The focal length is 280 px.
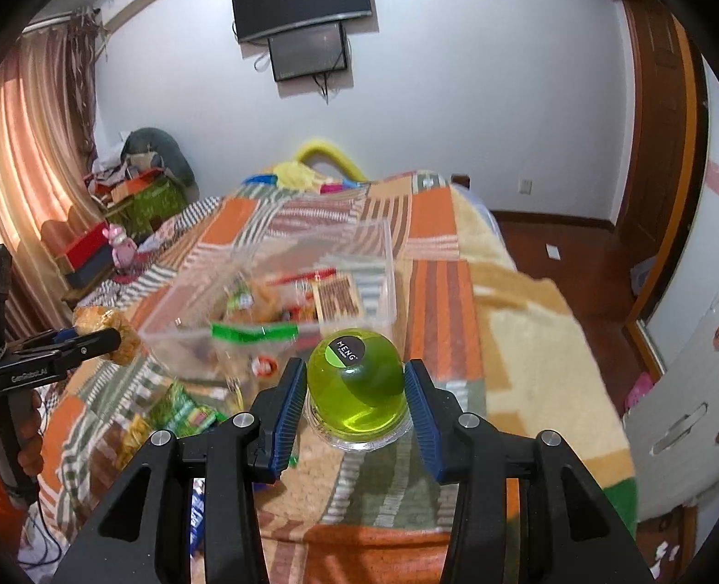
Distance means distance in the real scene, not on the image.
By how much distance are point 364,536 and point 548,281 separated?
0.35 meters

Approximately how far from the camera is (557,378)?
18.9 centimetres

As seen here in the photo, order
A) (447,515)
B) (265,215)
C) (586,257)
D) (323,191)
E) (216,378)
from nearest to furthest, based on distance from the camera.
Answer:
(447,515), (216,378), (265,215), (323,191), (586,257)

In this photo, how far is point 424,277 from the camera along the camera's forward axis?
31.4cm

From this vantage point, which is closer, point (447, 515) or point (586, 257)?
point (447, 515)

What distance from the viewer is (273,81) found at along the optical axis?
1194 millimetres

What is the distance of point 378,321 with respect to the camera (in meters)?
0.19

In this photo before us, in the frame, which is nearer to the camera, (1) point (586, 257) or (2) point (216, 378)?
(2) point (216, 378)

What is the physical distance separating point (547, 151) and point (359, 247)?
5.645ft

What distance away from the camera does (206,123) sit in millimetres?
1332

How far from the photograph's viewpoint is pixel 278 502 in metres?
0.15

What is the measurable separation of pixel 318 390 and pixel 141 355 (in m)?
0.38

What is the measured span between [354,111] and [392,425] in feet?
5.20

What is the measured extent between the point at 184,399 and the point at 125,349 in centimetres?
7.2

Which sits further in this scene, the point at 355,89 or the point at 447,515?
the point at 355,89

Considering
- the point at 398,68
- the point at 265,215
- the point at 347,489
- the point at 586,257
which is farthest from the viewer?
the point at 586,257

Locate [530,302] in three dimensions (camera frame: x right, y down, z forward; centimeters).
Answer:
(17.6, 0.9, 25.4)

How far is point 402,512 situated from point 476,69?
5.680ft

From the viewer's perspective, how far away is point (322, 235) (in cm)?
31.7

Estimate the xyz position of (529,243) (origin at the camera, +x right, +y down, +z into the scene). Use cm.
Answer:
(98.3, -28.3, 141.4)

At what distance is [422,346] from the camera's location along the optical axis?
0.24 metres

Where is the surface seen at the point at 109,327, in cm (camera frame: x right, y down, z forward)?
(-19.8, 2.7, 15.9)

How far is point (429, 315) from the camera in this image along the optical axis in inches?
10.38
